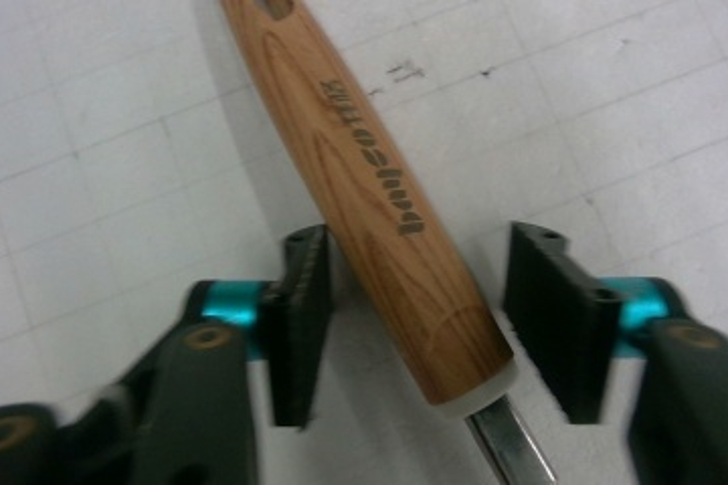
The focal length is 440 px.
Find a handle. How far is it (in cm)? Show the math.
Location: (407, 267)
Edge pixels: (326, 218), (409, 172)
Span in the image = √((409 - 326)² + (218 - 172)²) = 95 px
Physical span ≈ 1.9 cm
Depth = focal length · physical span / span in the image = 440 · 1.9 / 95 = 8.8 cm
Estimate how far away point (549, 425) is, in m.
0.104
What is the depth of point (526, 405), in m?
0.105
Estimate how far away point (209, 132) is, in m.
0.113
